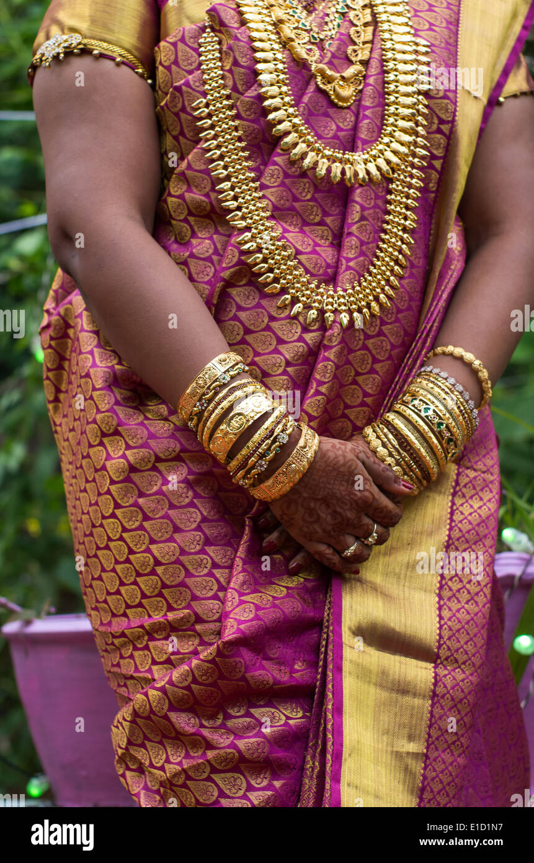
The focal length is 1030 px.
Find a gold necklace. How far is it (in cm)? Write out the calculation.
Position in the image: (267, 231)
Endpoints: (195, 102), (389, 303)
Apparent size = sqrt((389 - 195)^2 + (303 - 102)^2) = 279 px
True size ≈ 24.5 cm
Distance from the camera = focal length * true size / apparent size = 1030 * 24.5 / 279 = 90.4 cm
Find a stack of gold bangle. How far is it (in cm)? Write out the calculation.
Position in the image: (235, 418)
Endpoints: (198, 375), (295, 482)
Apparent size = sqrt((295 - 198)^2 + (482 - 375)^2) = 144 px
True size ≈ 11.8 cm
Distance from the camera = focal length * true size / apparent size = 1030 * 11.8 / 144 = 84.4 cm
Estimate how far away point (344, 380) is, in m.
0.92
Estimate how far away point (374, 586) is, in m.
0.89
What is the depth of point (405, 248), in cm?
93.4
